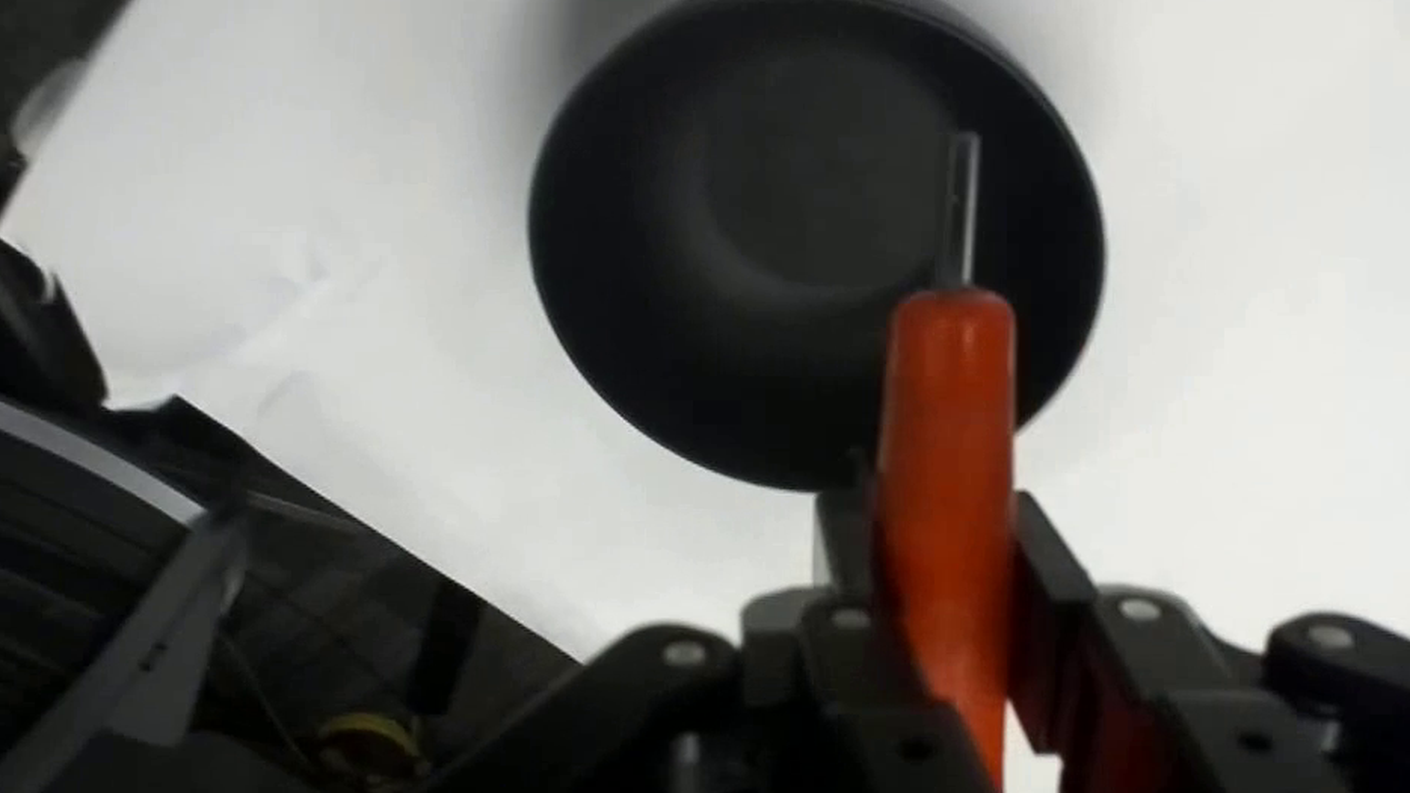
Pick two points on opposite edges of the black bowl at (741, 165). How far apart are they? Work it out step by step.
True size: about 17.1 cm
Edges: (550, 318), (1070, 137)
Apparent size = sqrt((1070 - 550)^2 + (318 - 137)^2) = 551 px
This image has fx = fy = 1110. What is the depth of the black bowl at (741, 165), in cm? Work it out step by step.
Distance = focal length * true size / apparent size = 1110 * 17.1 / 551 = 34.4 cm
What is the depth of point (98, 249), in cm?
45.2
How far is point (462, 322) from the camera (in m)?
0.454
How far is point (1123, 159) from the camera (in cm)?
37.1
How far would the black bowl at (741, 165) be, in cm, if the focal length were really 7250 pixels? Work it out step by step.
Distance = focal length * true size / apparent size = 7250 * 17.1 / 551 = 225.0 cm
